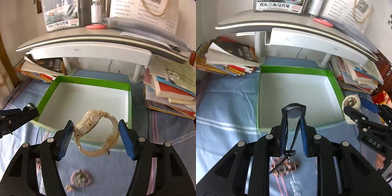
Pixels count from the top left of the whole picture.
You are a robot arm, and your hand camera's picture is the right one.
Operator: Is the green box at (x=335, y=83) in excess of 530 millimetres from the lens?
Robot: nope
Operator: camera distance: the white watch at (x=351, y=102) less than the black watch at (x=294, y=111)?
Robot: nope
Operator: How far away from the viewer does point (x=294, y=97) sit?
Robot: 32.9 centimetres
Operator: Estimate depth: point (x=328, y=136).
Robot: 28.1 centimetres
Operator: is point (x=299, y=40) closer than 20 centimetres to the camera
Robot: yep
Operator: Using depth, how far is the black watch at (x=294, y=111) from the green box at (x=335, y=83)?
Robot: 25.9 centimetres
